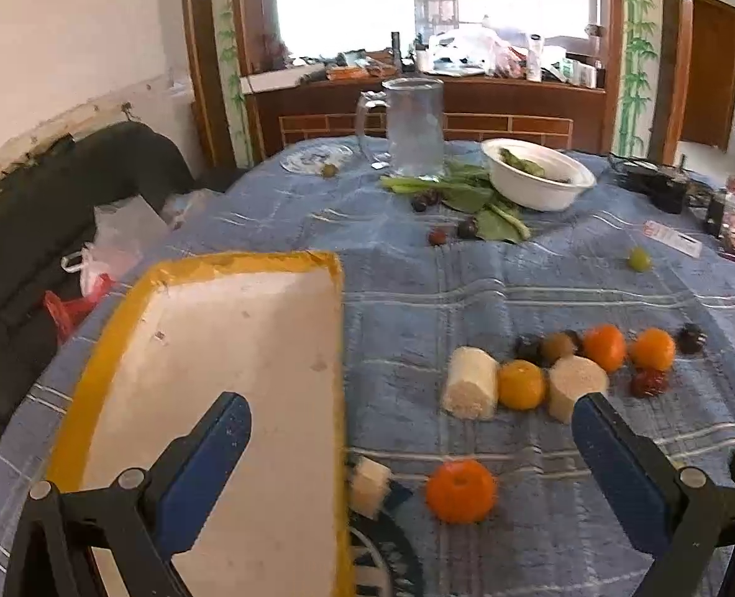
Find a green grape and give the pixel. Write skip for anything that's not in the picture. x=639, y=258
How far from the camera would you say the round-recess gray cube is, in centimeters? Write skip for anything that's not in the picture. skip
